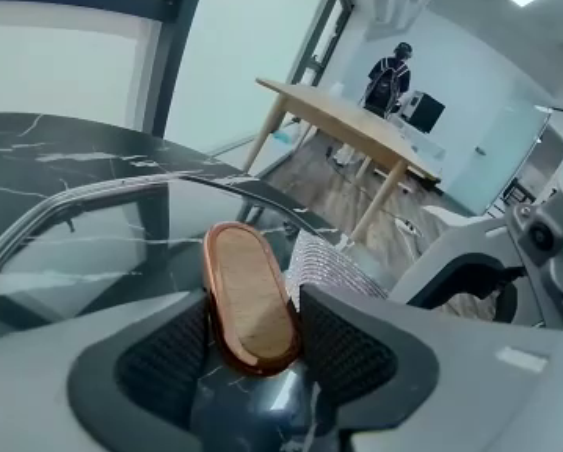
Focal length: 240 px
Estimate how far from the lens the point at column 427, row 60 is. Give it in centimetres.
281.3 cm
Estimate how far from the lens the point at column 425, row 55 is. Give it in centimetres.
278.3 cm
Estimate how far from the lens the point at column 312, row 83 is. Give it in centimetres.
276.6 cm
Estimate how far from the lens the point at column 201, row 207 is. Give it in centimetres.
22.0 cm
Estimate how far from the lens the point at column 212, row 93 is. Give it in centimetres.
112.4 cm
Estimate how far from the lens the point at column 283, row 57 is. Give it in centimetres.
159.9 cm
